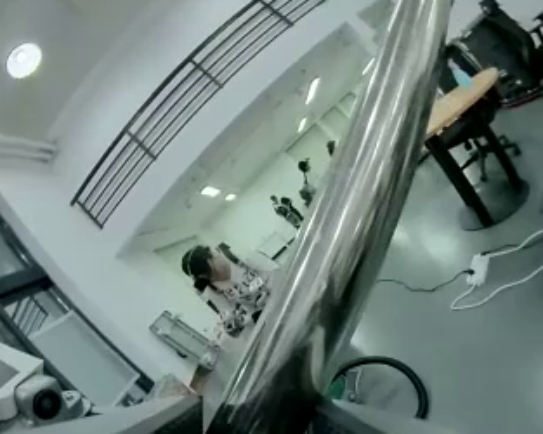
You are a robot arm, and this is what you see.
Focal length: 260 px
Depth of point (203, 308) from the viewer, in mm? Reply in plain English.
Along the camera's viewing axis, point (203, 308) is 5086mm out.
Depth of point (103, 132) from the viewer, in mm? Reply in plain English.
Along the camera's viewing axis, point (103, 132) is 4073mm out.
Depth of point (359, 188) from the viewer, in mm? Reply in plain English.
Along the camera's viewing axis, point (359, 188) is 95mm out.
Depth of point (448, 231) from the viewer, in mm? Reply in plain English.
Along the camera's viewing axis, point (448, 231) is 1807mm out.
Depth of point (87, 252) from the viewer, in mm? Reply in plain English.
Along the camera's viewing axis, point (87, 252) is 3512mm out.
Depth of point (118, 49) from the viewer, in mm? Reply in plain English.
Along the camera's viewing axis, point (118, 49) is 4007mm out.
